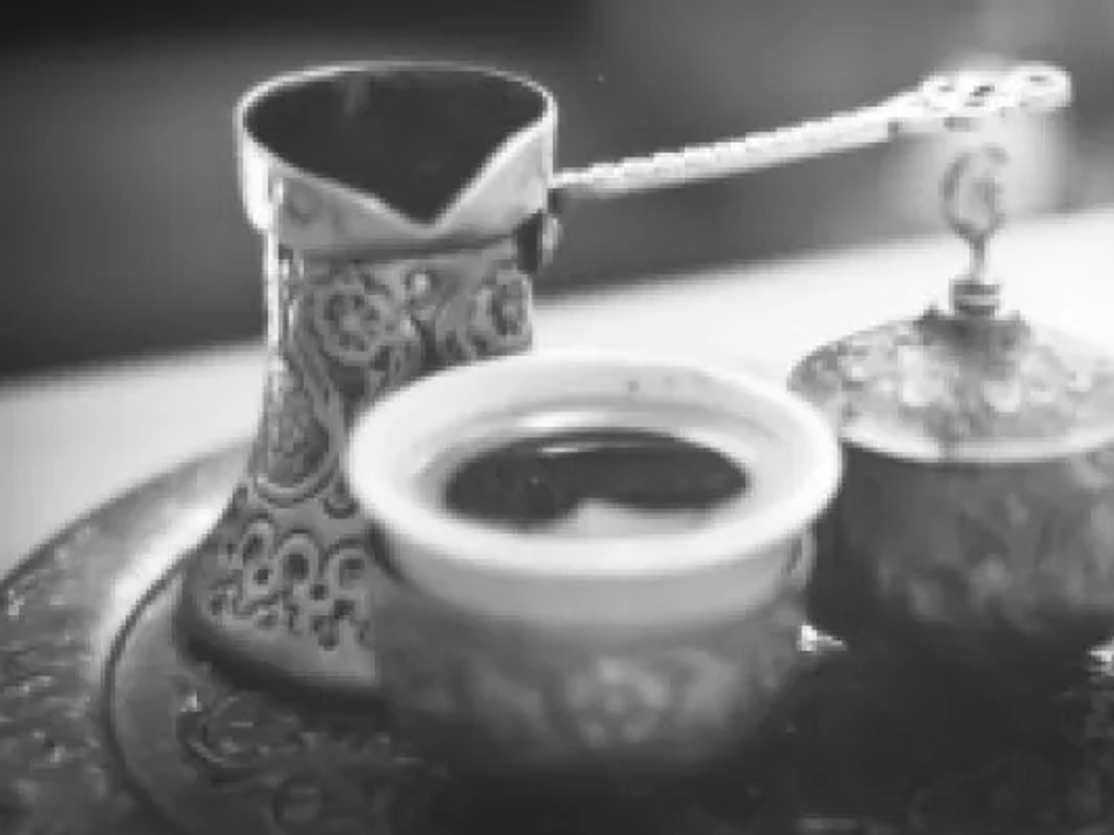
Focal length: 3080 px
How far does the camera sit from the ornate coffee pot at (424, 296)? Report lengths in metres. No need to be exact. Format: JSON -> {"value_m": 0.51}
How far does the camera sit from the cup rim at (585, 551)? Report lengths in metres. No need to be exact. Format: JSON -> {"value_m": 0.46}
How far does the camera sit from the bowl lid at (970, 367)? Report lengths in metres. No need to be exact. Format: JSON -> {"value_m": 0.51}
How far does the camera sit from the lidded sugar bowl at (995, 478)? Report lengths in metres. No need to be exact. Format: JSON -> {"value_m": 0.50}
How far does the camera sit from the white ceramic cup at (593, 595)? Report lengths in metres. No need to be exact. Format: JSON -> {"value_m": 0.46}
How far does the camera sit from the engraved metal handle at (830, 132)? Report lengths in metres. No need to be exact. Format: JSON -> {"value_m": 0.54}
